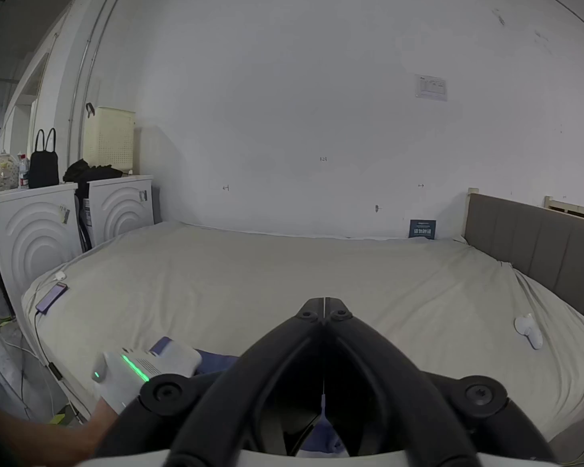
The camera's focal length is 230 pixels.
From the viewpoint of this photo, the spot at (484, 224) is 90 cm away.
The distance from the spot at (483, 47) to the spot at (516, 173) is 98 cm.
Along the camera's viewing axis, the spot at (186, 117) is 142 cm out.
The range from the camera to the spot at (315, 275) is 83 cm.
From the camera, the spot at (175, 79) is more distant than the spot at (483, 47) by 56 cm.
